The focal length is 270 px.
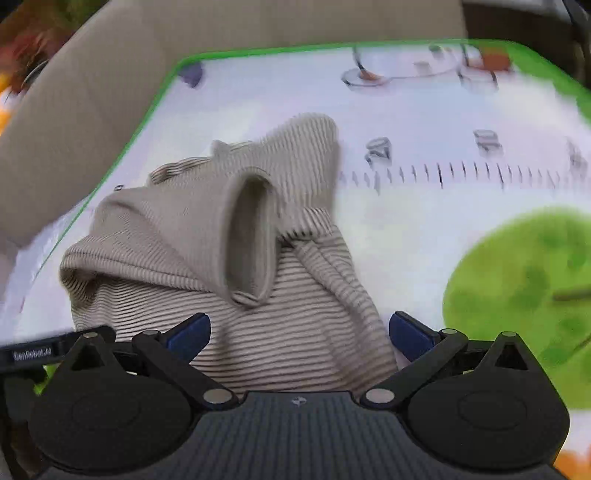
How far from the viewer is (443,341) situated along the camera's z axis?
0.081m

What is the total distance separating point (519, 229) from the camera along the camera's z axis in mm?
137

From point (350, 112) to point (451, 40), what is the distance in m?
0.320

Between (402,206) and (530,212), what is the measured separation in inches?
3.84

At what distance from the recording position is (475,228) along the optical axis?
150mm

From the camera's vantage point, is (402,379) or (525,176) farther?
(525,176)

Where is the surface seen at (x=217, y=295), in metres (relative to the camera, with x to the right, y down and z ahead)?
(-0.056, 0.029, 0.181)

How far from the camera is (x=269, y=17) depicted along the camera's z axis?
324 millimetres

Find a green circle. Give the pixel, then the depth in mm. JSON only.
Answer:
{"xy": [524, 281], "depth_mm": 119}

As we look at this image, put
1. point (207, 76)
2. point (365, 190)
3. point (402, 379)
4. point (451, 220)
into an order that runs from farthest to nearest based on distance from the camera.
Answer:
point (207, 76)
point (365, 190)
point (451, 220)
point (402, 379)

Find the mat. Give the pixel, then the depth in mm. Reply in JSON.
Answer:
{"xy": [424, 222], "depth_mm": 168}

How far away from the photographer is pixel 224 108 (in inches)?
15.14

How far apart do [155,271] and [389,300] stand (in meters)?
0.166

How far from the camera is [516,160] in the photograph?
0.168 meters

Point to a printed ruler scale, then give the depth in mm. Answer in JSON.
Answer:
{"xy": [462, 173], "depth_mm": 180}

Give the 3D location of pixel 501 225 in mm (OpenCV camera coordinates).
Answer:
(131, -17, 144)

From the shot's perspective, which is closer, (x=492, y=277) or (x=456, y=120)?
(x=492, y=277)

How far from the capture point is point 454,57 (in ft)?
0.939

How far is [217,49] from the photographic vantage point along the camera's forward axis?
0.357 m
